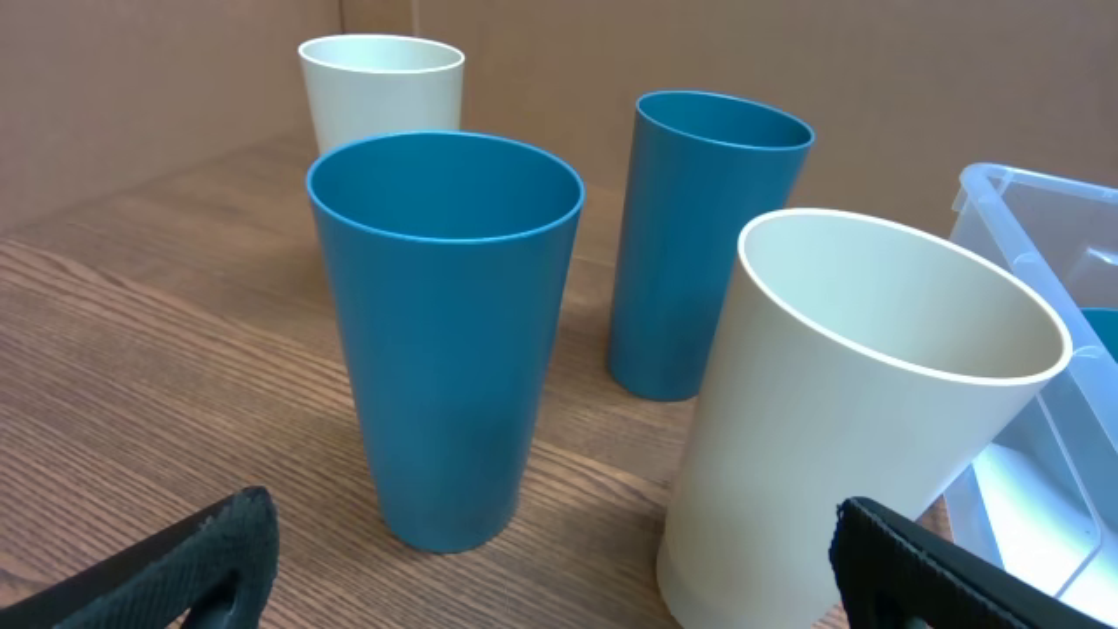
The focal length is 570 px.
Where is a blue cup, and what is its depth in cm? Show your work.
Pixel: (448, 207)
Endpoints: (433, 131), (515, 506)
Span in pixels = √((515 - 433)² + (506 - 131)²) = 384 px
Actual span ≈ 16.8 cm
Distance from the camera = focal length · actual span / span in pixels = 570 · 16.8 / 384 = 24.9 cm
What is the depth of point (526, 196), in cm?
22.2
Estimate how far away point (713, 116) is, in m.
0.320
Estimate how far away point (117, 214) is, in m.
0.465
